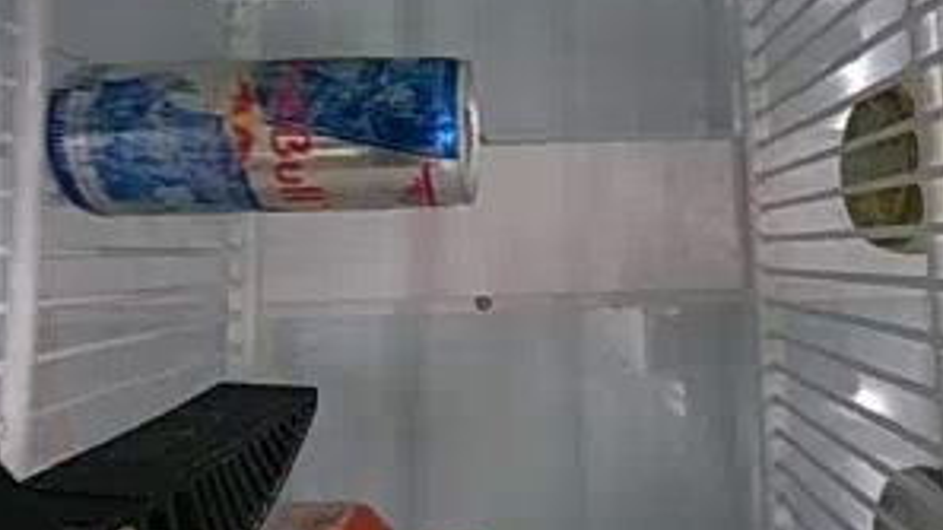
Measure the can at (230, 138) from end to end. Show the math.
True size ≈ 13.4 cm
Endpoints: (48, 145), (477, 129)
Size in pixels = √((477 - 48)² + (145 - 129)²) = 429 px
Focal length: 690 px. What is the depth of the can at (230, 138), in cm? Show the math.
Distance from the camera = focal length · true size / size in pixels = 690 · 13.4 / 429 = 21.6 cm
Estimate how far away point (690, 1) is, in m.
0.401
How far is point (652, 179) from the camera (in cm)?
38.5
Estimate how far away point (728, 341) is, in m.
0.388
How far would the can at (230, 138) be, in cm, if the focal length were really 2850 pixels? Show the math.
Distance from the camera = focal length · true size / size in pixels = 2850 · 13.4 / 429 = 89.0 cm
